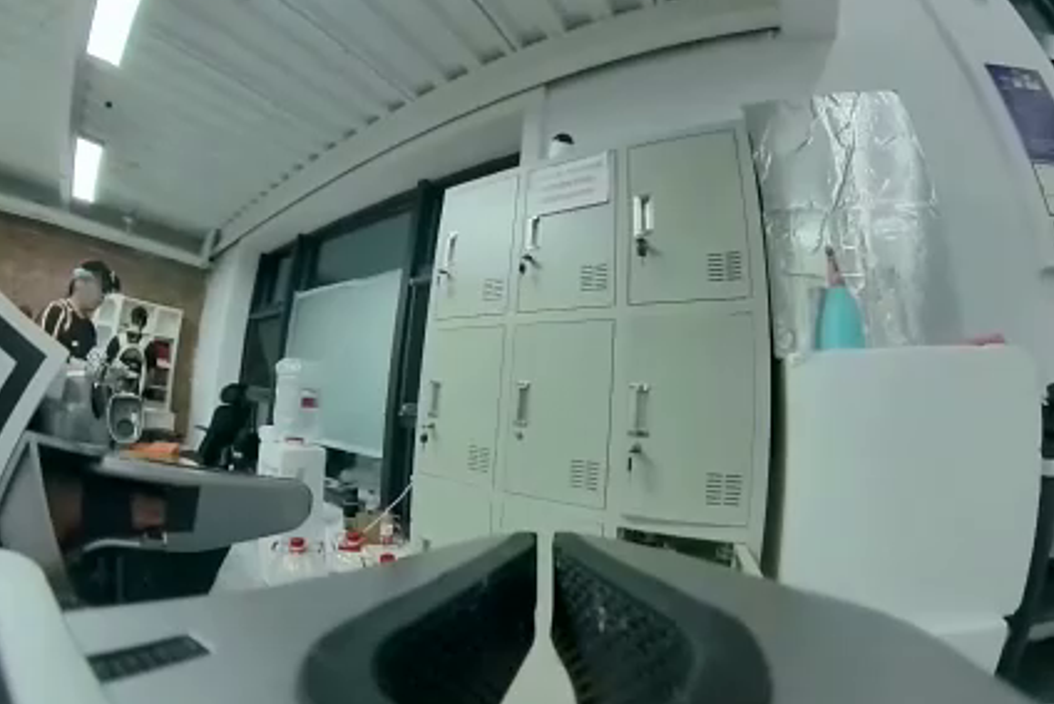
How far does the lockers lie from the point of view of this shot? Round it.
78 centimetres.
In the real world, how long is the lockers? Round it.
39 centimetres.
